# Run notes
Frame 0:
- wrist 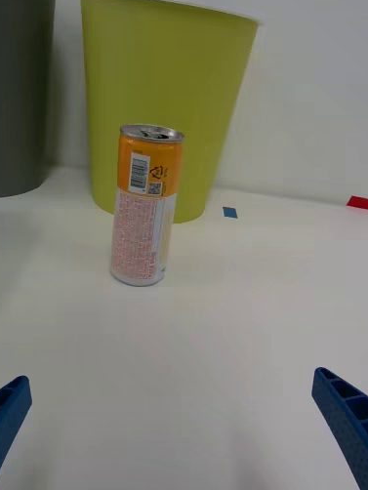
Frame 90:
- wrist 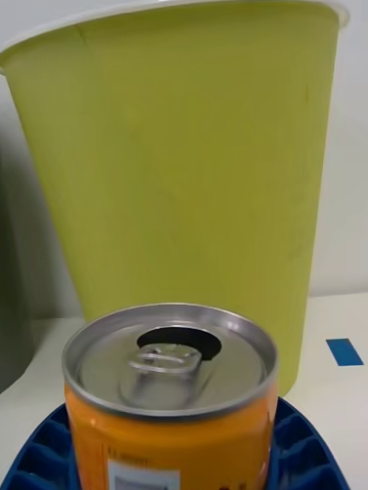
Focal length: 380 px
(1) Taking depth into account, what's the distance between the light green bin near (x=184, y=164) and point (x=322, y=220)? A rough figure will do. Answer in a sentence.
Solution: Going straight from the light green bin near (x=184, y=164) to point (x=322, y=220) covers 24 cm.
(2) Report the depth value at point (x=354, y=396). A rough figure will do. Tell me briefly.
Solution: Looking through the camera, point (x=354, y=396) is about 26 cm away.
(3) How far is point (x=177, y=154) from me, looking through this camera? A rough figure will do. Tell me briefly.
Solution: The z-distance from the camera to point (x=177, y=154) is 18 cm.
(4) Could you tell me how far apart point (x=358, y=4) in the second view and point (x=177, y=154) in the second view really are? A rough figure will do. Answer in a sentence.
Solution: The 3D distance between point (x=358, y=4) in the second view and point (x=177, y=154) in the second view comes to 25 cm.
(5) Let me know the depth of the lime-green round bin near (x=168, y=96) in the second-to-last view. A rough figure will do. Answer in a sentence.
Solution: The lime-green round bin near (x=168, y=96) in the second-to-last view appears at a camera distance of 40 cm.
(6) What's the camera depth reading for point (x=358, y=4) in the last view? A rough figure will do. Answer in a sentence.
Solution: Relative to the camera, point (x=358, y=4) in the last view sits at a depth of 32 cm.
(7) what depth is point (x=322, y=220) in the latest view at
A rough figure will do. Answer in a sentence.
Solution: Judging by eye, point (x=322, y=220) in the latest view is 38 cm from the camera.
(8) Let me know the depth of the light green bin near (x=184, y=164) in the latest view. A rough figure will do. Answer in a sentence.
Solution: The camera is separated from the light green bin near (x=184, y=164) in the latest view by 18 cm.
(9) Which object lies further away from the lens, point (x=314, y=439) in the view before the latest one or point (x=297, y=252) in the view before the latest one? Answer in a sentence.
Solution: Comparing point (x=314, y=439) in the view before the latest one with point (x=297, y=252) in the view before the latest one, the object at greater depth is point (x=297, y=252) in the view before the latest one.
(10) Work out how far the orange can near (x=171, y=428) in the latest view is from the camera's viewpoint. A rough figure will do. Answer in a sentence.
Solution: The orange can near (x=171, y=428) in the latest view is at a depth of 8 cm.
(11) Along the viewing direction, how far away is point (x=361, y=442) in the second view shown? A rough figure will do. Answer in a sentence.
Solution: The camera is separated from point (x=361, y=442) in the second view shown by 22 cm.
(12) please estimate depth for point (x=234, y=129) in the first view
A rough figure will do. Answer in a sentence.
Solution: The distance from the camera to point (x=234, y=129) in the first view is 60 cm.
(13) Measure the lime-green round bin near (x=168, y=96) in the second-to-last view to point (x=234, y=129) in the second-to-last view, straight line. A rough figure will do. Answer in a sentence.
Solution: The lime-green round bin near (x=168, y=96) in the second-to-last view and point (x=234, y=129) in the second-to-last view sit about 22 cm from each other.
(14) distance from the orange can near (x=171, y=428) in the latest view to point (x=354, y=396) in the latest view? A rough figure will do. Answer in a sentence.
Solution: The direct distance between the orange can near (x=171, y=428) in the latest view and point (x=354, y=396) in the latest view works out to 23 cm.
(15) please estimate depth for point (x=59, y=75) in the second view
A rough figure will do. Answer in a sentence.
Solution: The depth of point (x=59, y=75) in the second view is 17 cm.
